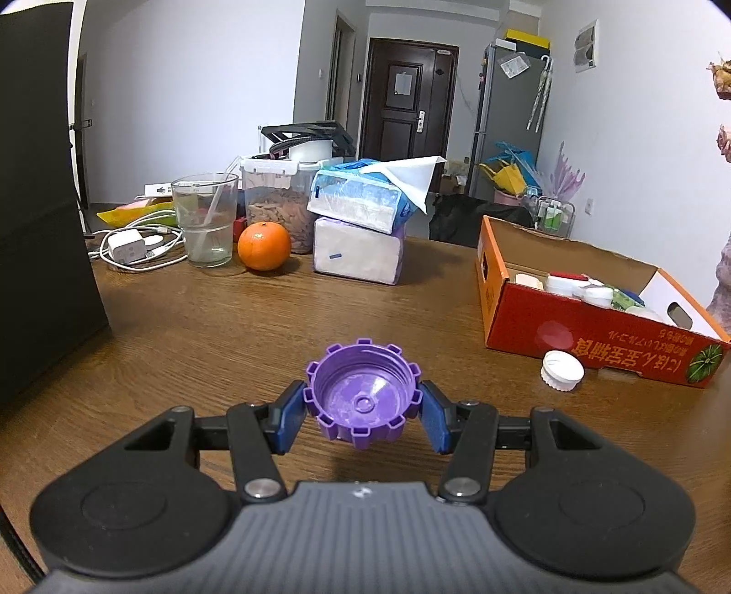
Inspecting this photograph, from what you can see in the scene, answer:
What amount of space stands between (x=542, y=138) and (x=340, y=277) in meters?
2.797

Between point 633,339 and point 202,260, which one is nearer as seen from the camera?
point 633,339

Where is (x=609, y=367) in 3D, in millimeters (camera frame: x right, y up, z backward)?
(257, -66, -286)

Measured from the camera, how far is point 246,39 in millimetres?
1971

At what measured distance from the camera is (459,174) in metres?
3.788

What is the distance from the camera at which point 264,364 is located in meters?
0.261

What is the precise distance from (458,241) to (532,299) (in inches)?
48.31

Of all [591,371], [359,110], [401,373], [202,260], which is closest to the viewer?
[401,373]

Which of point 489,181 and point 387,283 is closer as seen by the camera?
point 387,283

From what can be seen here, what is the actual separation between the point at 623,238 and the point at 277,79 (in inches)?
97.99

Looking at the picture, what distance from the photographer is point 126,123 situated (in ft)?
7.995

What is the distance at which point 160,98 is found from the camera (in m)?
2.286

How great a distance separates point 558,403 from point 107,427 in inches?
13.74

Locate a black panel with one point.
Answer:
(41,206)

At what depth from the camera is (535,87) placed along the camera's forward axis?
216.4cm

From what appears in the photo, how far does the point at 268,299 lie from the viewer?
1.133ft

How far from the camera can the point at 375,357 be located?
15.3cm

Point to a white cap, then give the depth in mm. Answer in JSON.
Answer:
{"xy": [562, 370], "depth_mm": 257}

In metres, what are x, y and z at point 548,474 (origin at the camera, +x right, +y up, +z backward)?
(0.039, -0.036, -0.058)

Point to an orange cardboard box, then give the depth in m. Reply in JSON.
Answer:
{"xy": [548, 329], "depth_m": 0.275}

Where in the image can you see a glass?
[206,220]

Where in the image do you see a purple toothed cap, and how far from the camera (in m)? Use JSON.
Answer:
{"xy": [361, 394], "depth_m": 0.148}
